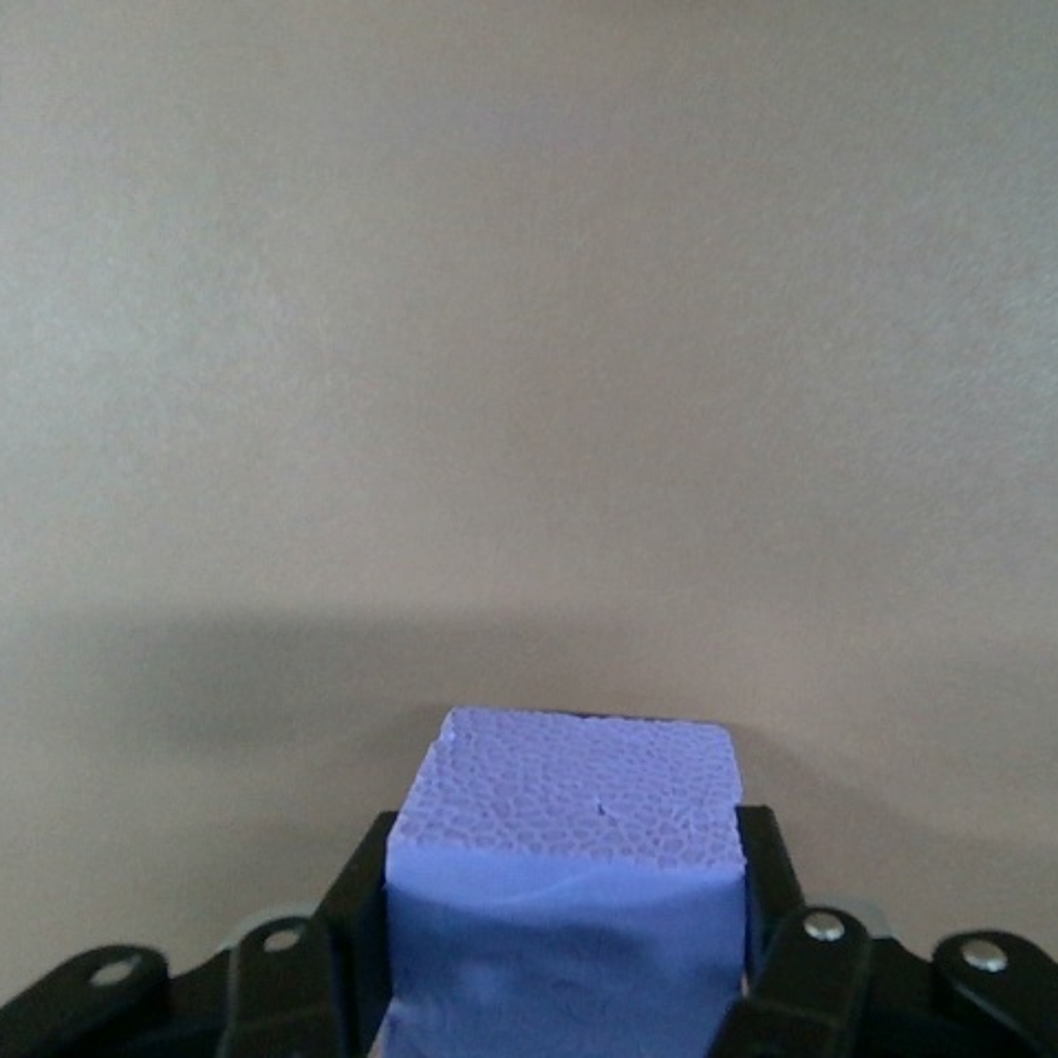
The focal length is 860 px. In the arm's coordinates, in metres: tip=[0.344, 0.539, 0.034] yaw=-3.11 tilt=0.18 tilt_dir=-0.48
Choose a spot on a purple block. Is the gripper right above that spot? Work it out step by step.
Purple block: pixel (567, 871)
Where the gripper would land: (577, 842)
Gap right in the image ≈ 0.005 m
Gap up in the image ≈ 0.008 m (measured parallel to the ground, though from here the point appears below the landing spot)
Image right, in the arm's axes = (cos(yaw), sin(yaw)) = (cos(-3.11), sin(-3.11)) = (-1.000, -0.032)
Image up, in the arm's axes = (-sin(yaw), cos(yaw)) = (0.032, -1.000)
Move = gap right × image right + gap up × image up = 0.005 × (-1.000, -0.032) + 0.008 × (0.032, -1.000) = (-0.005, -0.008) m
New position = tip + move = (0.344, 0.539) + (-0.005, -0.008) = (0.339, 0.531) m
Length of the move = √((-0.005)² + (-0.008)²) = 0.009 m
Lined up (within 0.02 m)? 0.009 < 0.02, so yes
